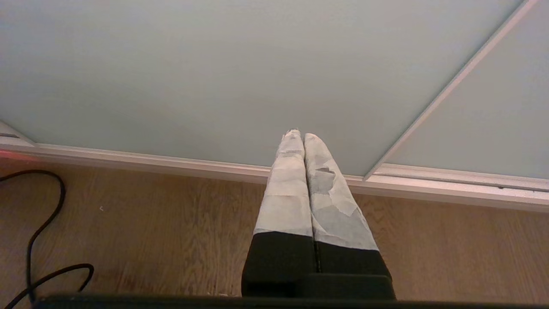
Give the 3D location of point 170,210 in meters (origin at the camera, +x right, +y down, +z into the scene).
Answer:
(-0.255, 0.134, 0.672)

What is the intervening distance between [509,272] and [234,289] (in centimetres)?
69.2

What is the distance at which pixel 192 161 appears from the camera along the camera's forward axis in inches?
27.26

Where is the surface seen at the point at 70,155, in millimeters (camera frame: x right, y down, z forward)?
(-517, -1, 694)

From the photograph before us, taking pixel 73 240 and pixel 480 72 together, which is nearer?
pixel 480 72

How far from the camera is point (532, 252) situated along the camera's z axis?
2.389ft

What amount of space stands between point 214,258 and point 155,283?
0.442ft

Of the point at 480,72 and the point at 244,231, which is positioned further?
the point at 244,231

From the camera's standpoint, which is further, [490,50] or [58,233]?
[58,233]

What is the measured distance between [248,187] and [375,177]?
0.348 metres

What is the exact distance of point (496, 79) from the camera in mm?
427

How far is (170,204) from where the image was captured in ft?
2.223

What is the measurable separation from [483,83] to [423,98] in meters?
0.087

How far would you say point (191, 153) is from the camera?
69.0cm

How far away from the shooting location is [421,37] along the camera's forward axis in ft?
1.222

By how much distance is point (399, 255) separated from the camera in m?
0.710

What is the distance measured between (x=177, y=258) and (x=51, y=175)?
39.6cm

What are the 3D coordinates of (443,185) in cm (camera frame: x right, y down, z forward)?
(47.2, 8.4, 77.2)

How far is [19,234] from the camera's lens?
635mm

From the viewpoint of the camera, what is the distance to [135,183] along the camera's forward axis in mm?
696

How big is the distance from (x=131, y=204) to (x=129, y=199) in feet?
0.054
